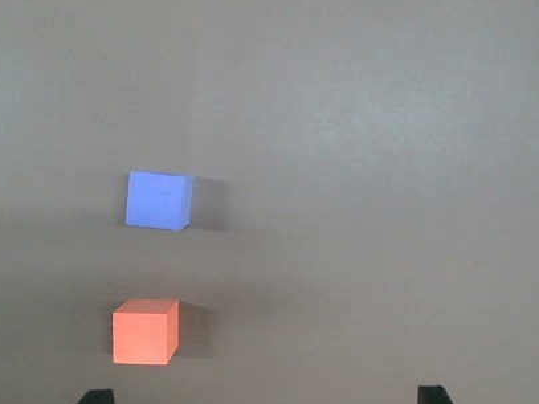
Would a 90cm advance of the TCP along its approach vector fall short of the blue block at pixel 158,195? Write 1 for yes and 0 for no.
0
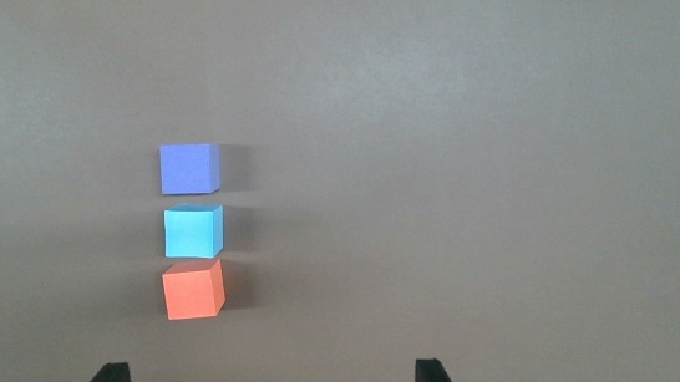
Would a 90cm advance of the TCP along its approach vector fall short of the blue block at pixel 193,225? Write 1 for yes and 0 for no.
0
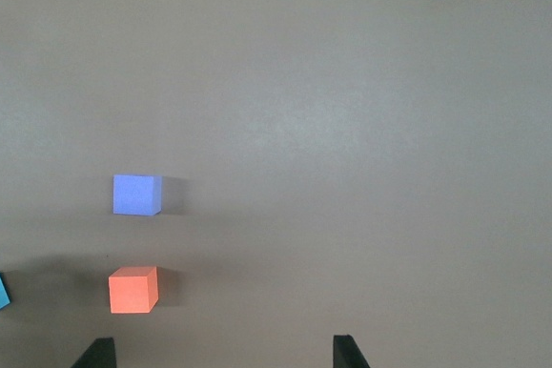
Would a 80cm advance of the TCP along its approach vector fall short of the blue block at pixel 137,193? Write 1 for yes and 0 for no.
0
